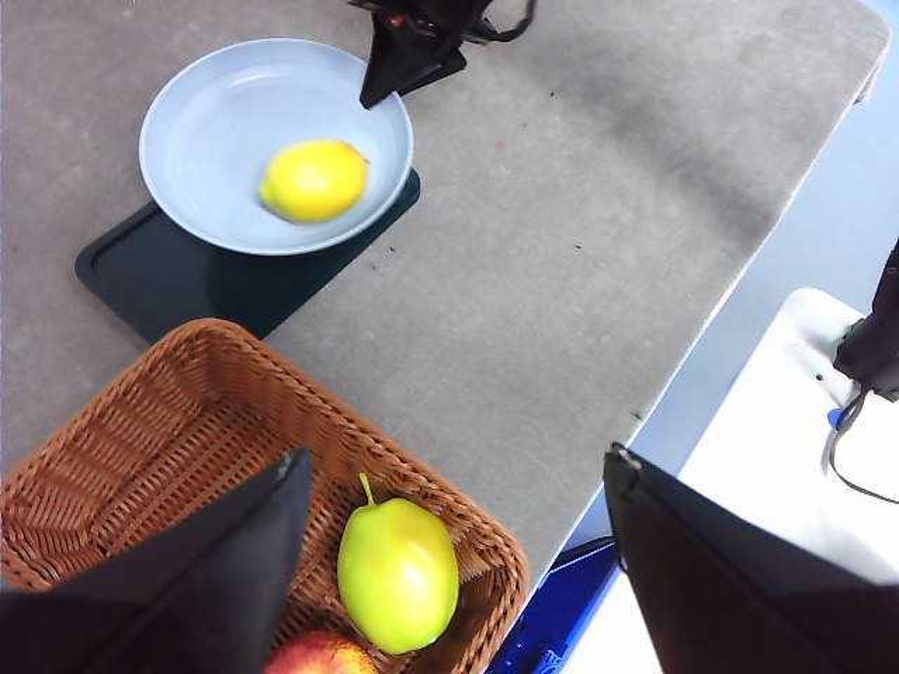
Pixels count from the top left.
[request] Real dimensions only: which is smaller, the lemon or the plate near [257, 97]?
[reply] the lemon
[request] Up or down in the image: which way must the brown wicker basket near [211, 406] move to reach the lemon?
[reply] up
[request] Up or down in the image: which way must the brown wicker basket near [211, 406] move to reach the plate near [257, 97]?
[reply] up
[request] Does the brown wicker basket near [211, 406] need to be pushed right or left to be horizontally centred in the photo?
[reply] right
